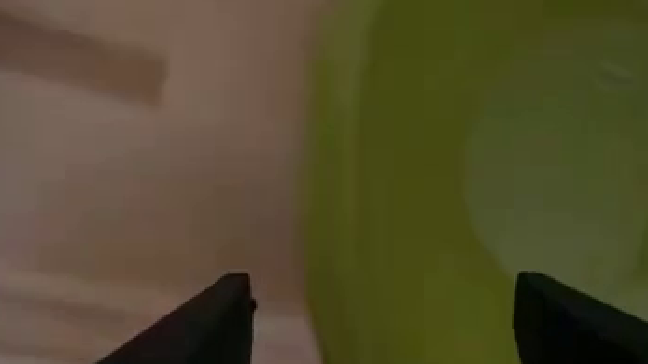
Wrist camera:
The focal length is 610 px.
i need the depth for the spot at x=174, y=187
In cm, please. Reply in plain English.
The camera is separated from the spot at x=174, y=187 by 16.1 cm.
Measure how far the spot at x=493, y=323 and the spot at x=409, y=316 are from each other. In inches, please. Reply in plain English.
From the spot at x=493, y=323 to the spot at x=409, y=316 it is 1.0 in.
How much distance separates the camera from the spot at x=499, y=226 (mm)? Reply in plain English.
From the lens, the spot at x=499, y=226 is about 171 mm away.
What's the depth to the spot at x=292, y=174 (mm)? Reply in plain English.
The z-distance from the camera to the spot at x=292, y=174 is 166 mm.
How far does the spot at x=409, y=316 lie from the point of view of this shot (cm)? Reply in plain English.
The distance between the lens and the spot at x=409, y=316 is 16.4 cm.
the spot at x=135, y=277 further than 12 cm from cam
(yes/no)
yes
